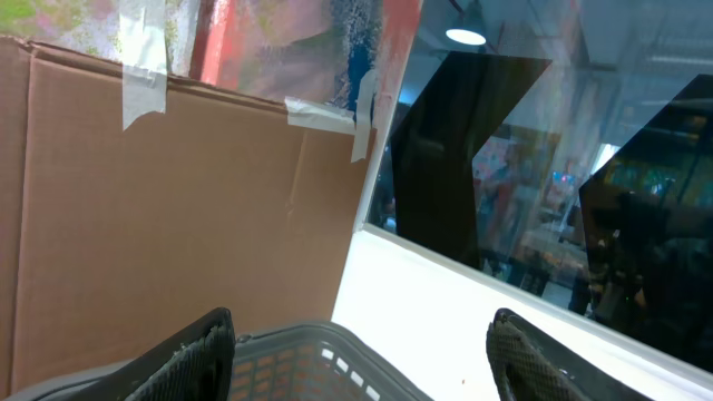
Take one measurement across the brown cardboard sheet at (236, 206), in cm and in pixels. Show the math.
True size ~ 56.4 cm
Edge pixels: (22, 215), (357, 202)
Size in pixels = sqrt((357 - 22)**2 + (215 - 202)**2) = 335 px
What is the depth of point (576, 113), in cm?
64.2
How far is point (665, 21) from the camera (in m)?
0.57
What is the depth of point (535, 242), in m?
0.69
